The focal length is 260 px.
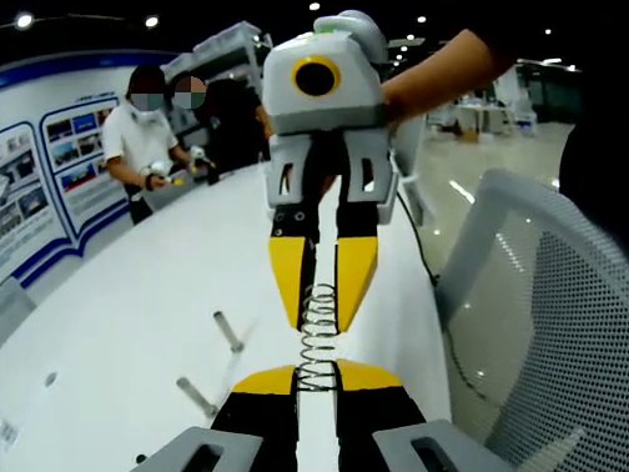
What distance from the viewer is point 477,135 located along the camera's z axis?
3.944 metres

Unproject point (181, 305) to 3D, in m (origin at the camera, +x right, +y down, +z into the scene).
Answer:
(-0.225, 0.117, 0.398)

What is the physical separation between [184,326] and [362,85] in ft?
1.247

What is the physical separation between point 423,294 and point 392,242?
14.0 cm

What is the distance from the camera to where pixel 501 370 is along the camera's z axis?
16.9 centimetres

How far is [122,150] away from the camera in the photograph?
3.457 ft

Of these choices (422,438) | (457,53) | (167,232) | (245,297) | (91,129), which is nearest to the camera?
(422,438)

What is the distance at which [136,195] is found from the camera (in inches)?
48.35

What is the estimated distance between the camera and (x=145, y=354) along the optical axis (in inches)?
11.74

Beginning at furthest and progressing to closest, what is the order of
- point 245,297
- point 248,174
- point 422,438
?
point 248,174
point 245,297
point 422,438

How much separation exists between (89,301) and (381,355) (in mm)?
685

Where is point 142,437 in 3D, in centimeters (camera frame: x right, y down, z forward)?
(-18.3, 21.6, 17.5)

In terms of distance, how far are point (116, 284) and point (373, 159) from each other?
2.231 ft

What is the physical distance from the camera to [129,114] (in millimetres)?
1052

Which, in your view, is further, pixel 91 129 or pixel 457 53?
pixel 91 129

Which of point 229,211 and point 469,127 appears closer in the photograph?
point 229,211

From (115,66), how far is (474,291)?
3291 mm

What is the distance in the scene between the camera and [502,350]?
176 millimetres

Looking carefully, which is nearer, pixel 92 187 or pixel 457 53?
pixel 457 53

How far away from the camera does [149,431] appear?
0.184 meters

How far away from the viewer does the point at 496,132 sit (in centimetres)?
397.5

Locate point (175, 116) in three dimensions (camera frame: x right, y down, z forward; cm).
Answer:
(-148.3, -129.1, 235.3)

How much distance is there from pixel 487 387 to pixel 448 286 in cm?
13.3
